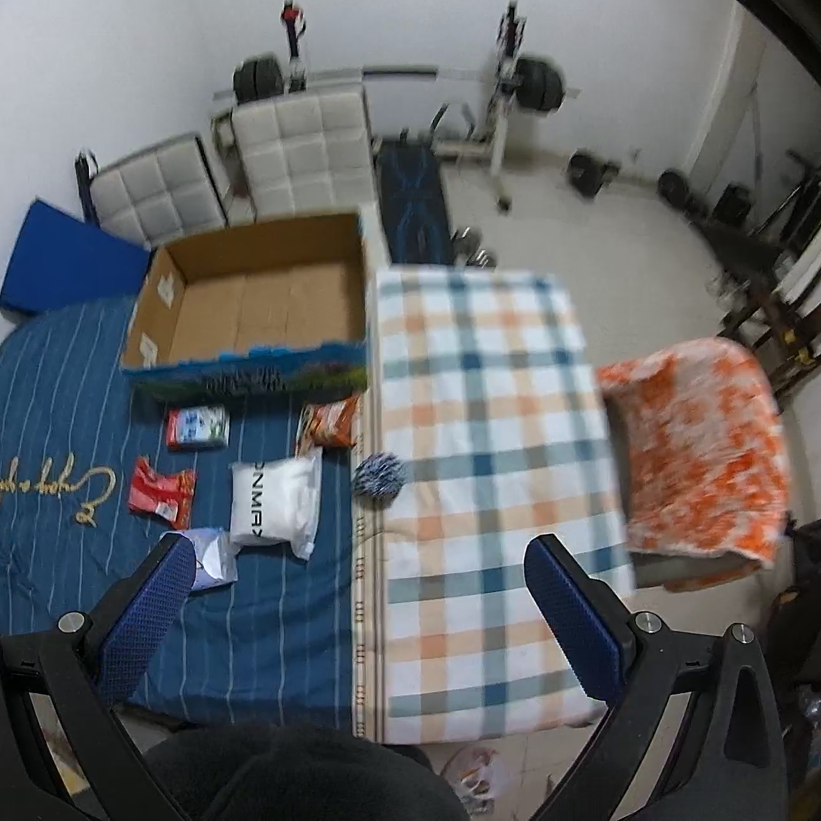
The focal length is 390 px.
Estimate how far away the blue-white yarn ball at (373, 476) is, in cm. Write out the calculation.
Physical span: about 5.7 cm
Edges: (359, 464), (397, 496)
Span in the image = sqrt((397 - 359)^2 + (496 - 464)^2) = 50 px
Depth = focal length * physical span / span in the image = 390 * 5.7 / 50 = 44.5 cm
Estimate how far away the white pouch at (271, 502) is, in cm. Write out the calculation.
Physical span: about 10.5 cm
Edges: (232, 500), (320, 505)
Span in the image = sqrt((320 - 232)^2 + (505 - 500)^2) = 88 px
Depth = focal length * physical span / span in the image = 390 * 10.5 / 88 = 46.5 cm
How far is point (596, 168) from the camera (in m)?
1.524
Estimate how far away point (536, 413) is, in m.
0.497
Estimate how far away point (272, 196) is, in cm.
108.6
